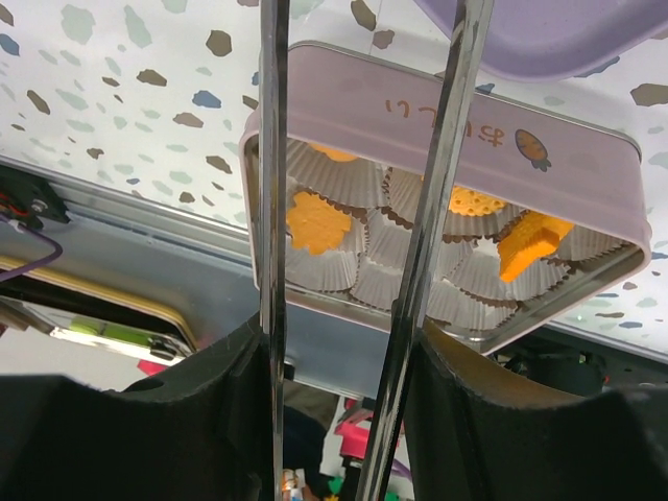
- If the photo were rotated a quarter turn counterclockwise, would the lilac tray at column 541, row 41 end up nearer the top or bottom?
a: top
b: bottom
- a
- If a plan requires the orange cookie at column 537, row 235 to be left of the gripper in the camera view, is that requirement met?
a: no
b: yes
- a
